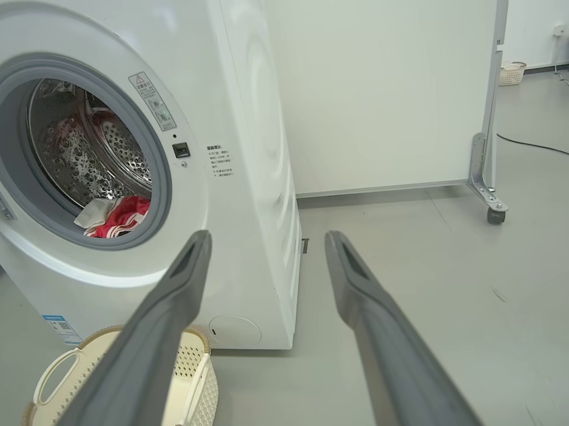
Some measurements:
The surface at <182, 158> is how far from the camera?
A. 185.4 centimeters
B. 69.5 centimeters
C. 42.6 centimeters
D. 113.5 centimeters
C.
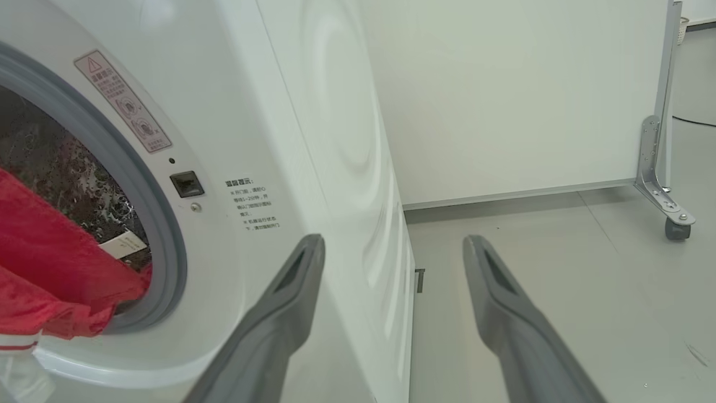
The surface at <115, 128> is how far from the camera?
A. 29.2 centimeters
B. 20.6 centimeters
A.
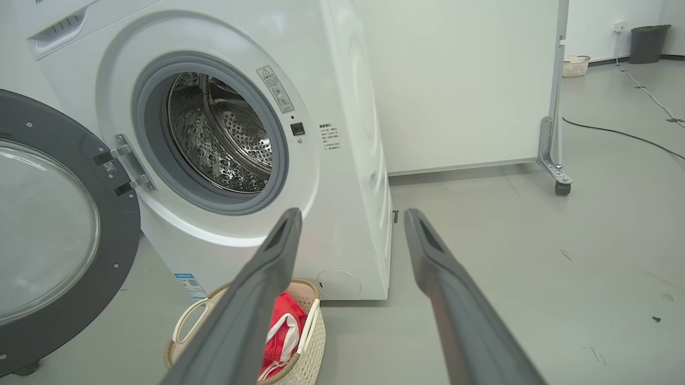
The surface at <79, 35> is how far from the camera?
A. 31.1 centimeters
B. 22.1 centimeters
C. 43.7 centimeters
C.
